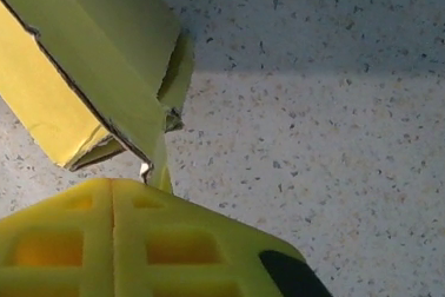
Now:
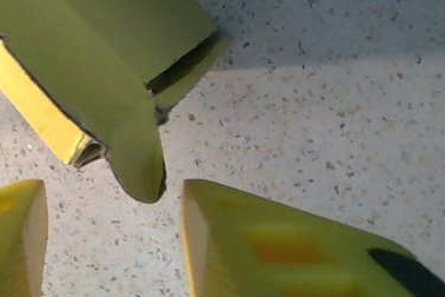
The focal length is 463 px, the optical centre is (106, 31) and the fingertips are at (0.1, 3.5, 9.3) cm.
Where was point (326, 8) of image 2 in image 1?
[289, 11]
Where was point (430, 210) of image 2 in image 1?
[361, 210]
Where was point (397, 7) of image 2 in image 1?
[353, 17]
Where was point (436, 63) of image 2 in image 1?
[380, 73]
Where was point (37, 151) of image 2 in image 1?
out of view
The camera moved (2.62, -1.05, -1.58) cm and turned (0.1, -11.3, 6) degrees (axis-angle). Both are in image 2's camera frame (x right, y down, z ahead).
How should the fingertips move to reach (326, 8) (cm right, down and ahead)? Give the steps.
Match in image 1: (289, 11)
Lens distortion: small
With the camera's turn undone = (289, 11) rotated by (-0.1, 11.3, -6) degrees = (401, -16)
Disparity in x = 401 - 326 = 75 px
Pixels from centre = 401 - 106 = 295 px
Depth = (focal length · move right - pixels from centre · move ahead) / disparity = (463 · 2.62 - 295 · (-1.58)) / 75 = (1213.06 - (-466.1)) / 75 = 1679.16 / 75 = 22.4 cm
Right of the camera ≈ 10.8 cm
Down from the camera ≈ -1.1 cm
Offset = (right, down, depth) - fingertips = (10.8, -1.1, 22.4) - (0.1, 3.5, 9.3) = (10.7, -4.6, 13.1) cm
Between the fingers? no
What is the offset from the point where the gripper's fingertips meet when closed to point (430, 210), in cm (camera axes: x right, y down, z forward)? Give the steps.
Match in image 1: (361, 210)
Lens distortion: small
With the camera's turn undone = (361, 210) rotated by (-0.1, 11.3, -6) degrees = (518, 201)
Disparity in x = 518 - 430 = 88 px
Pixels from centre = 518 - 106 = 412 px
Depth = (focal length · move right - pixels from centre · move ahead) / disparity = (463 · 2.62 - 412 · (-1.58)) / 88 = (1213.06 - (-650.96)) / 88 = 1864.02 / 88 = 21.2 cm
Right of the camera ≈ 15.1 cm
Down from the camera ≈ 8.3 cm
Offset = (right, down, depth) - fingertips = (15.1, 8.3, 21.2) - (0.1, 3.5, 9.3) = (15.0, 4.8, 11.9) cm
Between the fingers? no
